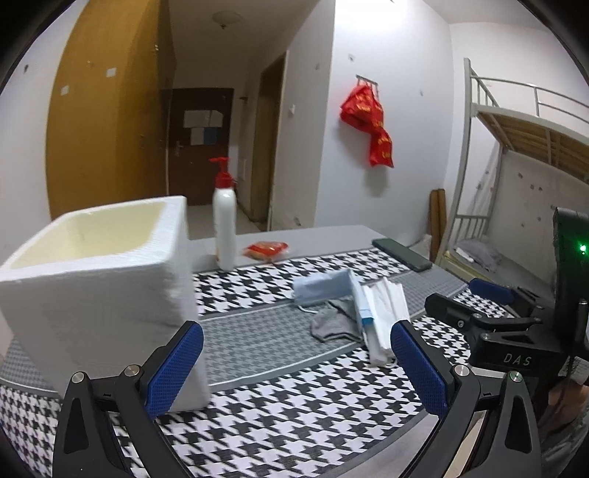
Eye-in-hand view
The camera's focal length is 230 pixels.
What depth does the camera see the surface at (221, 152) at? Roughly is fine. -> about 333 cm
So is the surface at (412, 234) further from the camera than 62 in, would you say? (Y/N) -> Y
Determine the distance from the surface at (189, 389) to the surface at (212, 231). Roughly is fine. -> about 260 cm
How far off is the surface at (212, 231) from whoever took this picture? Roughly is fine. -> about 255 cm
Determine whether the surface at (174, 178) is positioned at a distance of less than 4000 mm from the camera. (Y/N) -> Y
